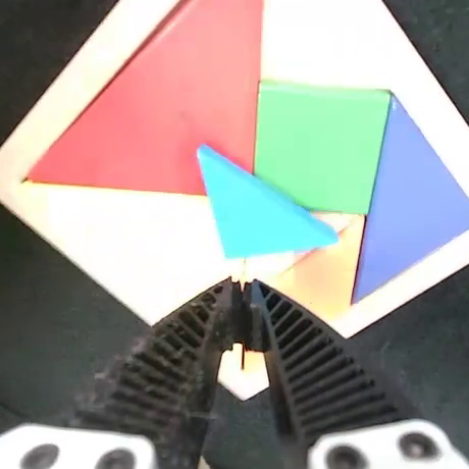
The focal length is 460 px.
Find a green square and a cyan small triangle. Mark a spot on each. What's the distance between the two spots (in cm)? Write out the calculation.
Green square: at (320, 148), depth ~ 13.3 cm
Cyan small triangle: at (253, 209), depth ~ 13.5 cm
Offset in the image plane ~ 2.6 cm
Depth offset = 13.5 - 13.3 = 0.2 cm
Straight-line distance = sqrt(offset in the image plane**2 + depth offset**2) = sqrt(2.6**2 + 0.2**2) = 2.6 cm
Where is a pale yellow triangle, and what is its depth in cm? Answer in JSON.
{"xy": [135, 240], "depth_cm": 15.2}
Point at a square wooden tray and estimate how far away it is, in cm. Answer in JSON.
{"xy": [6, 175], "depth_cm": 14.1}
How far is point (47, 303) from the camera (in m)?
0.17
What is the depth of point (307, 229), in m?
0.14
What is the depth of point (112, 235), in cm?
15.1
